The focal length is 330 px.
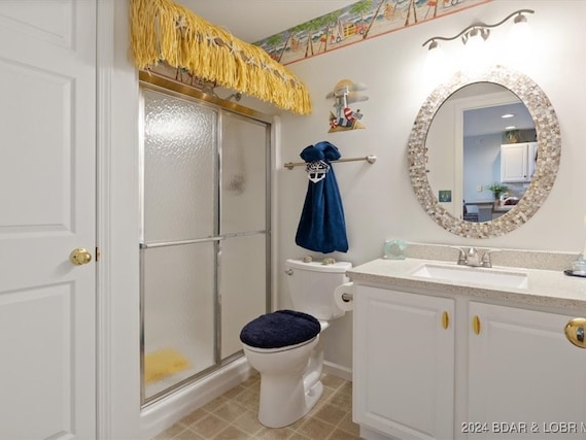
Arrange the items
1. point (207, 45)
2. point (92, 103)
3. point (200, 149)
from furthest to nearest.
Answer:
point (200, 149), point (207, 45), point (92, 103)

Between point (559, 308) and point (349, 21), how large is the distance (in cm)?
197

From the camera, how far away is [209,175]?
200cm

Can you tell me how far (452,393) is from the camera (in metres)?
1.37

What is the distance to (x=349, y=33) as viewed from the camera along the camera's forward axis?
2176 mm

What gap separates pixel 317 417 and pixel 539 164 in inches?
67.8

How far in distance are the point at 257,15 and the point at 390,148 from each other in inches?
49.9

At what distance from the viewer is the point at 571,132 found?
62.3 inches

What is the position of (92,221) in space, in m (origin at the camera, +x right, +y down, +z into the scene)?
(-0.85, 0.00, 1.36)

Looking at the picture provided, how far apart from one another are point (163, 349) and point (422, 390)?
1311 mm

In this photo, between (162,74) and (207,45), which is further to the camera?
(162,74)

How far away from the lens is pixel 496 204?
68.3 inches

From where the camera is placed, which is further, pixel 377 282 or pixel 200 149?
pixel 200 149

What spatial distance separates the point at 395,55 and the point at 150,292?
6.46 ft

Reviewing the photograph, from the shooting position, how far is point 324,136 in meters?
2.30

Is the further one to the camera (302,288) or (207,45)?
(302,288)

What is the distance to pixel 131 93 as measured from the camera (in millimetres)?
1473

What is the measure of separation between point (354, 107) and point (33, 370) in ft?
6.99

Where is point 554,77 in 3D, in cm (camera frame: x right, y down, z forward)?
(124, -67, 161)

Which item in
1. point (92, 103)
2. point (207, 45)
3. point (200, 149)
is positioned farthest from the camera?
point (200, 149)

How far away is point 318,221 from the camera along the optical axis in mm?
2109

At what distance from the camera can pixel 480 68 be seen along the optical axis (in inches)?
69.3

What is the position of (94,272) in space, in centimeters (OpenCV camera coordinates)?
(-85, 22, 137)
